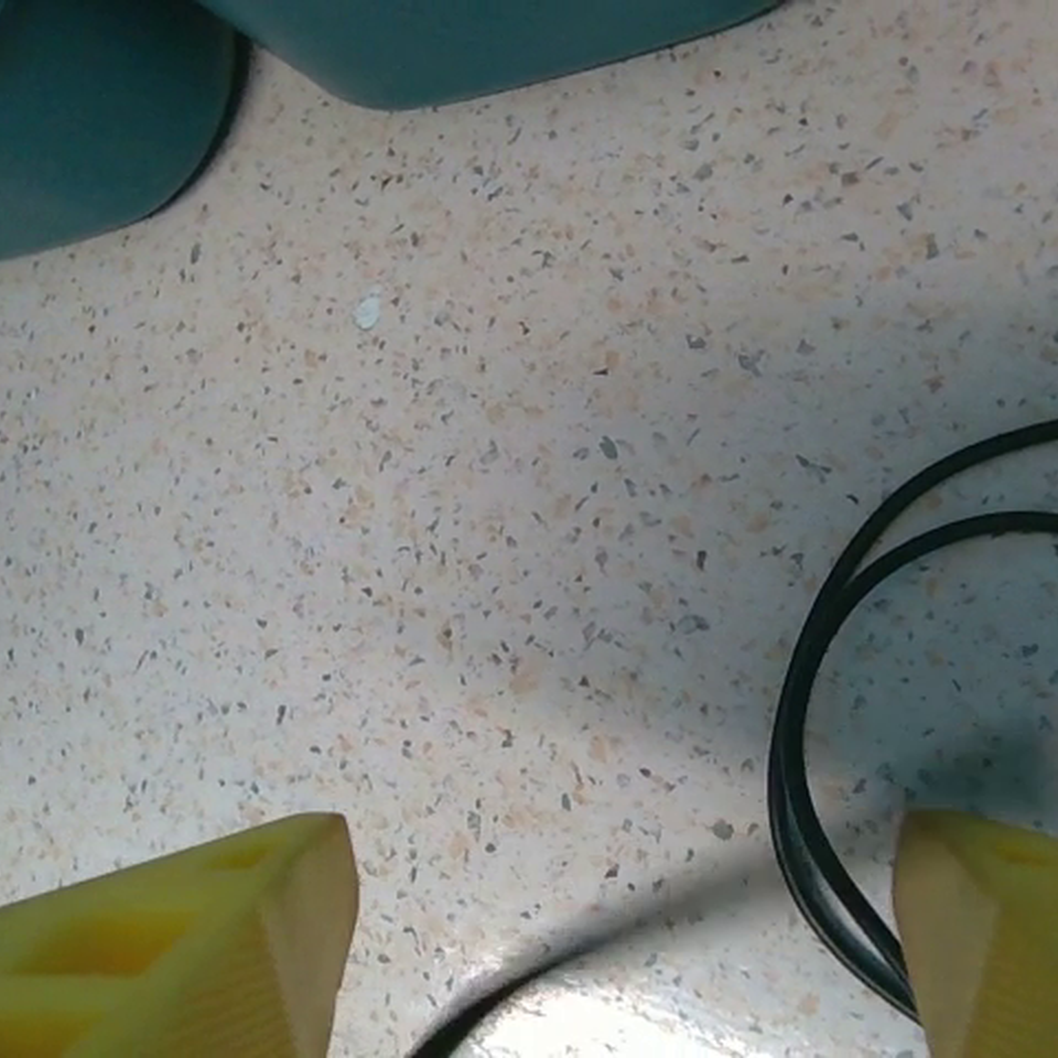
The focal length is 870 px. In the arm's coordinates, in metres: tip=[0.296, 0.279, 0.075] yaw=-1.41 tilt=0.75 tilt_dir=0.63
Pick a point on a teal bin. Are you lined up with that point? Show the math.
Teal bin: at (58, 115)
Where the gripper would land if lowered vertically: (761, 802)
Offset right in the picture ≈ -0.139 m
Offset up in the picture ≈ 0.144 m
Picture right, in the arm's axes = (cos(yaw), sin(yaw)) = (cos(-1.41), sin(-1.41)) = (0.160, -0.987)
Picture up, in the arm's axes = (-sin(yaw), cos(yaw)) = (0.987, 0.160)
Move = offset right × picture right + offset up × picture up = -0.139 × (0.160, -0.987) + 0.144 × (0.987, 0.160) = (0.120, 0.160) m
New position = tip + move = (0.296, 0.279) + (0.120, 0.160) = (0.416, 0.439) m
Distance to move = √(0.120² + 0.160²) = 0.200 m
Lined up (within 0.02 m)? 0.200 ≥ 0.02, so no
